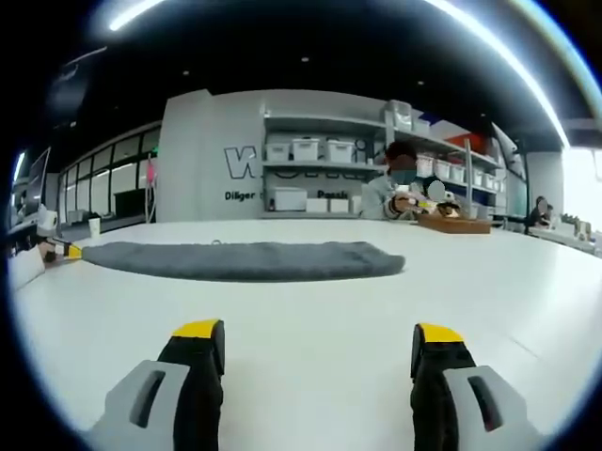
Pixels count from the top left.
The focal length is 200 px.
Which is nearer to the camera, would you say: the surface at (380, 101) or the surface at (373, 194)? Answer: That's the surface at (373, 194).
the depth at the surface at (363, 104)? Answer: The camera is 2.57 m from the surface at (363, 104).
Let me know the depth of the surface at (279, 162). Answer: Roughly 2.00 m from the viewpoint.
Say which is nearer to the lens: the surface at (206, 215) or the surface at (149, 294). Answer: The surface at (149, 294), I think.
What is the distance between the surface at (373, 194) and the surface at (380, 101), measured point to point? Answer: Estimated: 2.40 m.
